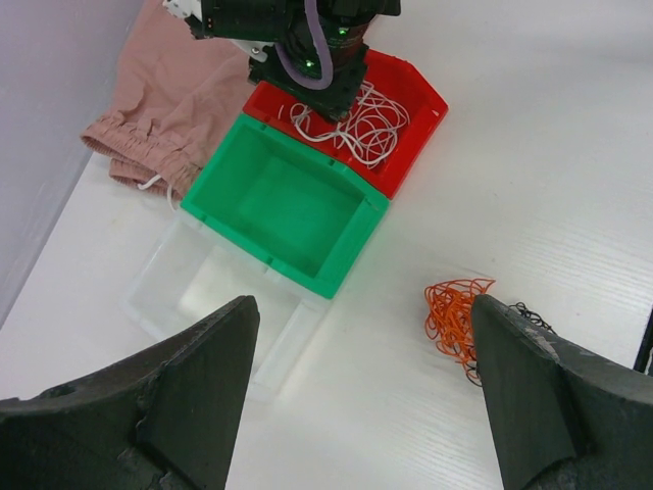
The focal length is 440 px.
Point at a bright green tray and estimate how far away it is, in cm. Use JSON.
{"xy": [277, 196], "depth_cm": 52.3}
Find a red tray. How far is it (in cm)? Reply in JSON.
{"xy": [399, 82], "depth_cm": 47.0}
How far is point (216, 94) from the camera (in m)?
0.515
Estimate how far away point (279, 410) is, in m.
0.467
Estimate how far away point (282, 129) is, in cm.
45.5
